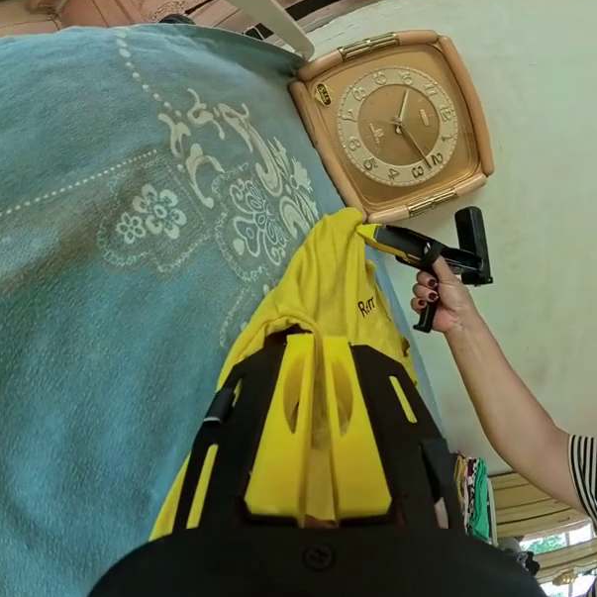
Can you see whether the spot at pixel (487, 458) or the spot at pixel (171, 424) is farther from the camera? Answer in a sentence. Of the two, the spot at pixel (487, 458) and the spot at pixel (171, 424), the farther is the spot at pixel (487, 458).
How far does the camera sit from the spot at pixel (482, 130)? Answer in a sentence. Seen from the camera, the spot at pixel (482, 130) lies at a depth of 53 cm.
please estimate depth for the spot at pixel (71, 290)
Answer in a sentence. Looking through the camera, the spot at pixel (71, 290) is about 11 cm away.
